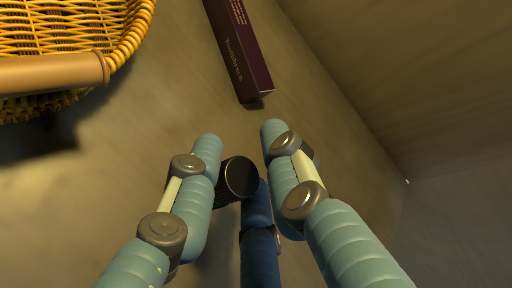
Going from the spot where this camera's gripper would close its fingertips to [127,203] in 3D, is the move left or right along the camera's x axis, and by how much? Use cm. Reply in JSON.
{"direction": "left", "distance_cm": 7.3}

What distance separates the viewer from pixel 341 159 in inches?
13.78

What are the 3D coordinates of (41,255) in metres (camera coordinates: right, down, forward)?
(-0.109, 0.057, 0.163)

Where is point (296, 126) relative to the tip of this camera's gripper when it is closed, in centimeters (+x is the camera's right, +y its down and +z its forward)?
(4.5, -2.9, 15.1)

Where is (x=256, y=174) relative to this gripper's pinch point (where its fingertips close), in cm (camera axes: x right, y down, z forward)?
(0.5, 0.4, -0.1)

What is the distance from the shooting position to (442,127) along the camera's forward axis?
14.13 inches

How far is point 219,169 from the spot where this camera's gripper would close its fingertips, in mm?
19

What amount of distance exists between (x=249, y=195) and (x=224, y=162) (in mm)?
20

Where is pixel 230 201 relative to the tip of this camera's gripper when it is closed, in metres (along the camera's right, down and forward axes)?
(-0.008, 0.017, -0.005)

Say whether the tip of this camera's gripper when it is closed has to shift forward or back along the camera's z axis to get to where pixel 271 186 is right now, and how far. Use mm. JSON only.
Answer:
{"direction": "back", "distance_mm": 51}

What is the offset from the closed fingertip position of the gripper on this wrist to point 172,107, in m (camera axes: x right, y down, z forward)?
(-0.056, -0.038, 0.069)

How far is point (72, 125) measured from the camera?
18.9 centimetres

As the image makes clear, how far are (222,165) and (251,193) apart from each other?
2.0 cm

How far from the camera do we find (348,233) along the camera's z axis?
7.3 cm

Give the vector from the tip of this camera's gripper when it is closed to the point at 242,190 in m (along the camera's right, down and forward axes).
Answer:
(-0.002, 0.011, -0.010)

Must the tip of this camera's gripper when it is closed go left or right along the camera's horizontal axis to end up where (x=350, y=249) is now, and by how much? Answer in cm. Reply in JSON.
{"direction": "right", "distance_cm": 2.5}

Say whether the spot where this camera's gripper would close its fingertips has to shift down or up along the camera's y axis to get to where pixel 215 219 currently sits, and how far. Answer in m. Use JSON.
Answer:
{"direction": "down", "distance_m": 0.043}

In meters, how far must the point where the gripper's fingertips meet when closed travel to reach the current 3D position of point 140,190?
0.08

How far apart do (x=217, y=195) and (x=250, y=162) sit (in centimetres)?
2.4

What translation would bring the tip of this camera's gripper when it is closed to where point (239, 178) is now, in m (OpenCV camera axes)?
(-0.003, 0.005, -0.009)
